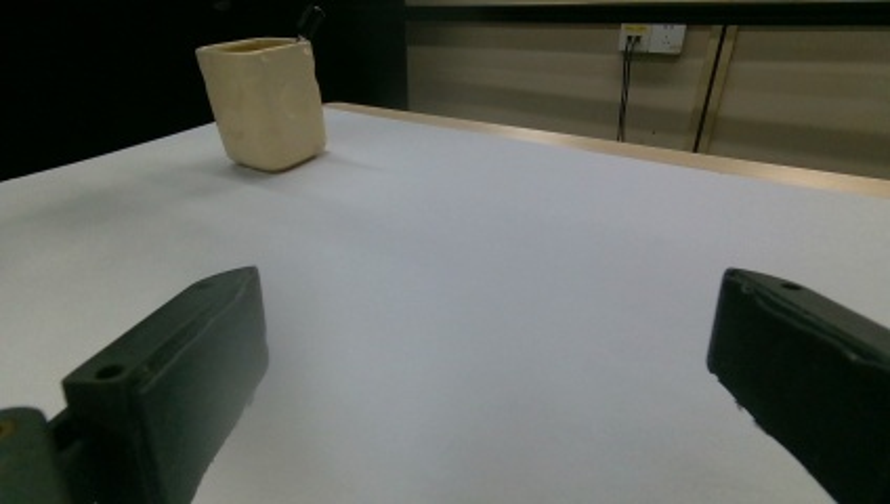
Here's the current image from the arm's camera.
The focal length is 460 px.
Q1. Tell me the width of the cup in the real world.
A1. 9.7 centimeters

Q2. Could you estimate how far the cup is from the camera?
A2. 39.5 centimeters

